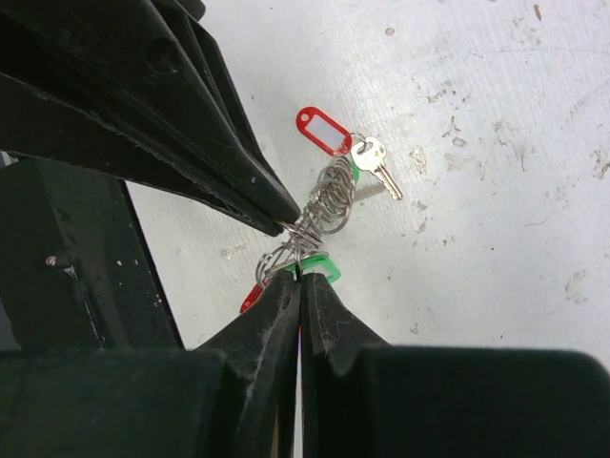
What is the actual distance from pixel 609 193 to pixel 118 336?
1.310ft

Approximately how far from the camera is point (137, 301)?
13.36 inches

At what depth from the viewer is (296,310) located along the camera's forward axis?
106 mm

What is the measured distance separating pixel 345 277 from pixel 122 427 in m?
0.297

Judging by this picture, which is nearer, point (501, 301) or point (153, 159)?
point (153, 159)

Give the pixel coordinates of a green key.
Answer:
(321, 266)

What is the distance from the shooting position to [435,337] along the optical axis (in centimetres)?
31.7

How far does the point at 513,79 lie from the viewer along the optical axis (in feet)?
1.009

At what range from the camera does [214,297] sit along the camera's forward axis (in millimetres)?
333

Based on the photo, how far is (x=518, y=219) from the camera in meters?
0.310

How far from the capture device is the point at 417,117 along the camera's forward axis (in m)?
0.315

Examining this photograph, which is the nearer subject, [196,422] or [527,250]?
[196,422]

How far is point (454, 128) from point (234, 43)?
0.183 meters

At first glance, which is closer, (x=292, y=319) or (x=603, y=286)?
(x=292, y=319)

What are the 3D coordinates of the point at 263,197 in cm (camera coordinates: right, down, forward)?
(-1.4, -1.1, 14.1)

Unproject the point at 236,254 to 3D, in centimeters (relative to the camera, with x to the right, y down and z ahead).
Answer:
(-5.4, 2.0, 33.1)

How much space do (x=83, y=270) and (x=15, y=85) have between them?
0.292m

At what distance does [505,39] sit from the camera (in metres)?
0.307
